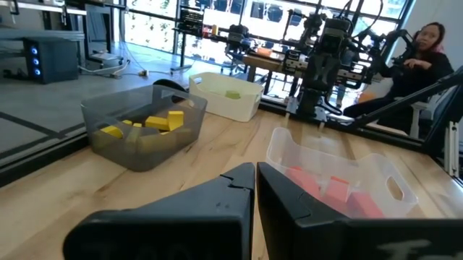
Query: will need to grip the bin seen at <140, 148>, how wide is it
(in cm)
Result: The bin seen at <140, 148>: about 20.1 centimeters.
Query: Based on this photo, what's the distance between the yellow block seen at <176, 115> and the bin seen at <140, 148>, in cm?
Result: Straight line: 14.5 centimeters.
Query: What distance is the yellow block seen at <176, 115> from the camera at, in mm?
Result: It's 473 millimeters away.
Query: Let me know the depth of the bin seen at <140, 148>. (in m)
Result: 0.342 meters or so.
